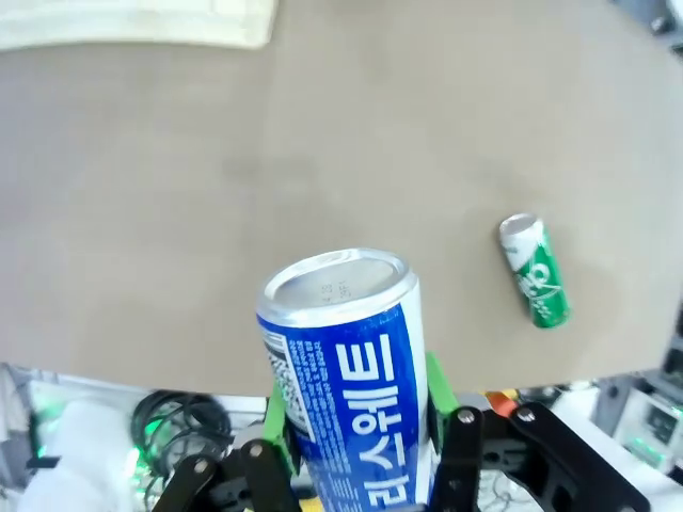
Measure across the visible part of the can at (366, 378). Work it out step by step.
True size ≈ 4.3 cm
Endpoints: (280, 386), (424, 374)
Size in pixels = √((424 - 280)² + (386 - 374)²) = 144 px
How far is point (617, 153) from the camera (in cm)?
47.1
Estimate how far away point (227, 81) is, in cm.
30.7
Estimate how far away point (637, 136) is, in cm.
48.5
